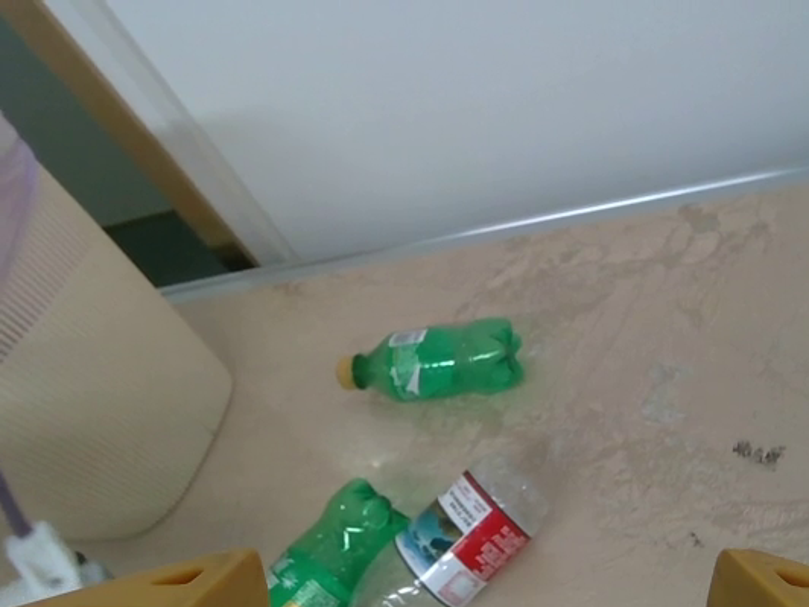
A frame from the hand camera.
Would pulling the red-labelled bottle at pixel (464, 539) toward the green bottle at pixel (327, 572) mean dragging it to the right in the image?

no

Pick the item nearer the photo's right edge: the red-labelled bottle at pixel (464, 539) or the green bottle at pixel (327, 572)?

the red-labelled bottle

